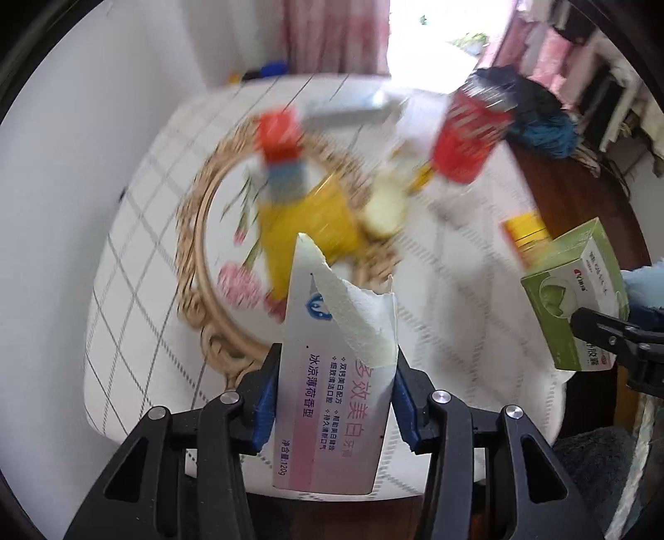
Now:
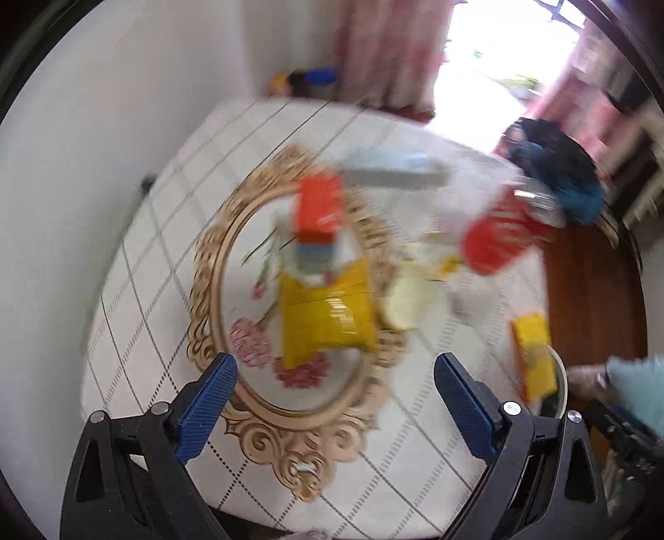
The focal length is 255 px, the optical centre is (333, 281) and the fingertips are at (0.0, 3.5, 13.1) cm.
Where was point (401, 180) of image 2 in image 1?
[359, 118]
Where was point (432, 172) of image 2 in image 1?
[386, 104]
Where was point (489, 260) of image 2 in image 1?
[459, 164]
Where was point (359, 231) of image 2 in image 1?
[328, 167]
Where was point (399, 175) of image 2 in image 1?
[356, 113]
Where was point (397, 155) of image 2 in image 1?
[352, 98]
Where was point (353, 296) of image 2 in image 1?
[329, 206]
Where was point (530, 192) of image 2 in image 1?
[481, 88]
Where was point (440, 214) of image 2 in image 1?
[403, 139]
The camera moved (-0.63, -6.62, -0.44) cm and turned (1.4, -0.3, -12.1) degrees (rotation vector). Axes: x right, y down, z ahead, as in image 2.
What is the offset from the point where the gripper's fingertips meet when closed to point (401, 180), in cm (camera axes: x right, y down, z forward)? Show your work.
In image 1: (359, 118)
Lens distortion: too large to triangulate
Depth ~ 26.1 cm
Right of the camera ~ 7.5 cm
Down from the camera ~ -11.2 cm
Offset = (right, down, depth) - fingertips = (7.5, -11.2, 26.1) - (0.0, 3.5, 13.1) = (7.5, -14.7, 13.0) cm
Between the fingers? no
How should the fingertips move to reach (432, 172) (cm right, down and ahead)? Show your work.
In image 1: (386, 104)
Lens distortion: too large to triangulate
Depth ~ 26.8 cm
Right of the camera ~ 11.7 cm
Down from the camera ~ -13.0 cm
Offset = (right, down, depth) - fingertips = (11.7, -13.0, 26.8) - (0.0, 3.5, 13.1) = (11.7, -16.5, 13.7) cm
Between the fingers? no
